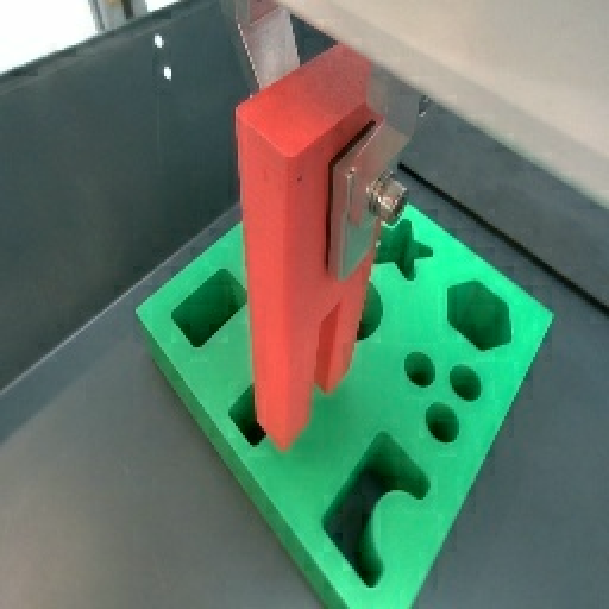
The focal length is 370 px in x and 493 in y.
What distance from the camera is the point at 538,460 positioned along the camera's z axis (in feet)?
0.923

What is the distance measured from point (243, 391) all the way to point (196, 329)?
0.264 ft

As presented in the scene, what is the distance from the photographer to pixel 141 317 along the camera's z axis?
0.269 metres

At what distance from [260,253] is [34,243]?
0.239 metres

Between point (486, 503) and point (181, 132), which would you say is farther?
point (181, 132)

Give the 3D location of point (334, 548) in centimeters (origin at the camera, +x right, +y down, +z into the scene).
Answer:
(2.0, 10.0, 20.1)

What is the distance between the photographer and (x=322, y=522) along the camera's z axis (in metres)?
0.212

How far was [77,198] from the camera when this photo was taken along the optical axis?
290 millimetres

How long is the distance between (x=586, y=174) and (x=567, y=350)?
0.334 metres

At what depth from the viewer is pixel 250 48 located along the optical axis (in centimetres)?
11.3

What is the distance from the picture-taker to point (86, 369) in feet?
0.989

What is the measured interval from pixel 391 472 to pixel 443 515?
0.043 metres

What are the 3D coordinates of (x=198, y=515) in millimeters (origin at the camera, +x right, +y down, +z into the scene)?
(-68, 108, 253)

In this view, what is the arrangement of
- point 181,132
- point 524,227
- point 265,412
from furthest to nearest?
point 524,227 → point 181,132 → point 265,412

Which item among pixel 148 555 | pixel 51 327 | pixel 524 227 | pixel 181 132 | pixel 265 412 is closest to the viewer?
pixel 265 412

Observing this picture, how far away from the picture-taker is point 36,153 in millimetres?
262

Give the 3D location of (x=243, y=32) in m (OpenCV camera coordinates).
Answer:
(-0.016, -0.061, 0.110)

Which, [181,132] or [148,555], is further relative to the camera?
[181,132]

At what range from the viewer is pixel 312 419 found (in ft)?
0.777

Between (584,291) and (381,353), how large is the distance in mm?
241

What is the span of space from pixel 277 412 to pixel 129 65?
24.2 centimetres

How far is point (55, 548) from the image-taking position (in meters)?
0.239

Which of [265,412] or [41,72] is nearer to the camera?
[265,412]
